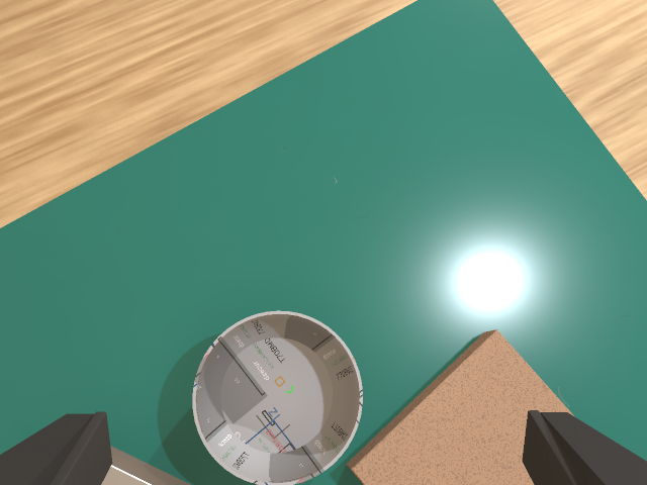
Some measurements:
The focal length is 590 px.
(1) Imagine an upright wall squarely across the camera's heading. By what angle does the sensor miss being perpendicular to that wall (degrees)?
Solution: approx. 14 degrees
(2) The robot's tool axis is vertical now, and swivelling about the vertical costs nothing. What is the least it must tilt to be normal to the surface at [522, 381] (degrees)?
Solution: approx. 0 degrees
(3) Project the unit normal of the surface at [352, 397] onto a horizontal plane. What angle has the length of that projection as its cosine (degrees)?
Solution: approx. 14 degrees
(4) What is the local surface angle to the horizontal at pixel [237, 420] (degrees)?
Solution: approx. 0 degrees
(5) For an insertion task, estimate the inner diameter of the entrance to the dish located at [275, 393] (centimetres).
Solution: approx. 7.9cm
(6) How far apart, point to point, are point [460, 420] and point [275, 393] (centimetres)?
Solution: approx. 9.9cm
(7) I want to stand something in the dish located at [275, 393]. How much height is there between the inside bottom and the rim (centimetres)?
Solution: approx. 2.9cm
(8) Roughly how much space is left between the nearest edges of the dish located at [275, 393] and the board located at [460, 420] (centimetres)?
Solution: approx. 1.4cm
